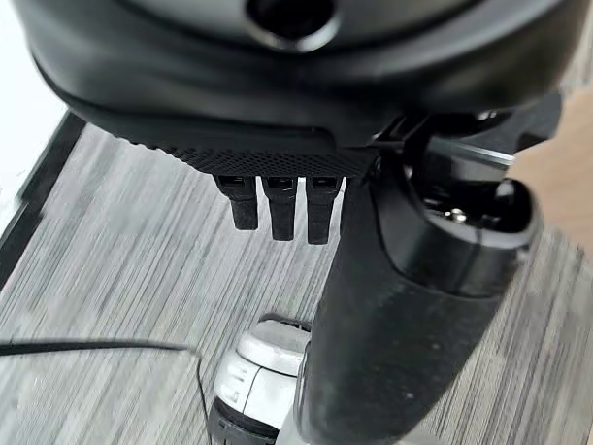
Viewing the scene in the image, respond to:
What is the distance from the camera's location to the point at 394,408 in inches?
3.86

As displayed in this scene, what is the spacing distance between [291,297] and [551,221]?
0.509 meters

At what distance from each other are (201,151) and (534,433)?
0.713m

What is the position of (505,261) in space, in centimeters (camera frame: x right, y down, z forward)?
(4.6, 0.9, 6.2)

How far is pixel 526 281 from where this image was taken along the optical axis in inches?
20.42

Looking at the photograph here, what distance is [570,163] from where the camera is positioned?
45.8cm

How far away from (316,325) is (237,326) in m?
0.493

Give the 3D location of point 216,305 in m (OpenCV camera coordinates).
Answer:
(-0.153, 0.161, 0.573)

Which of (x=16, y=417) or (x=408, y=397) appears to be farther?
(x=16, y=417)

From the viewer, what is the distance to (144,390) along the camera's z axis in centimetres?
54.8

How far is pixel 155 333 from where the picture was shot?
56.3 centimetres

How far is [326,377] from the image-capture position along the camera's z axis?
10.6 cm

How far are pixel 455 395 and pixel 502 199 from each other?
58.4 centimetres

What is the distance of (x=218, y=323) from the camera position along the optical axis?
0.566 meters

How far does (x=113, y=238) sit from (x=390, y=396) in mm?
644

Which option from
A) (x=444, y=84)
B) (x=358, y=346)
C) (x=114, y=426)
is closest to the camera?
(x=444, y=84)

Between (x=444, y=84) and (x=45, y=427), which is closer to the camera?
(x=444, y=84)

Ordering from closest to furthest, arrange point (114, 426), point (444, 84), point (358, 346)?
point (444, 84) < point (358, 346) < point (114, 426)

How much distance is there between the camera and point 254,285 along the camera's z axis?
0.576 metres

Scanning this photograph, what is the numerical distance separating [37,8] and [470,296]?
98 mm

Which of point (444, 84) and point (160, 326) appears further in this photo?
point (160, 326)

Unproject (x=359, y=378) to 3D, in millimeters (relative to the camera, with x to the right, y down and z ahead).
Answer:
(21, 52, 96)

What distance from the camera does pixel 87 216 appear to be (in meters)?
0.611
